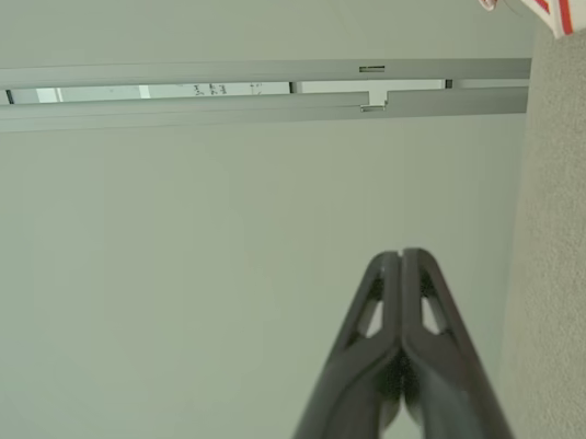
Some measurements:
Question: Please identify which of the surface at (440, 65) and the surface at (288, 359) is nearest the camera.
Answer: surface at (440, 65)

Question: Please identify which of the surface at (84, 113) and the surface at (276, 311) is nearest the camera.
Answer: surface at (84, 113)

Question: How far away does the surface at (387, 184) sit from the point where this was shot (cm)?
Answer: 77.3

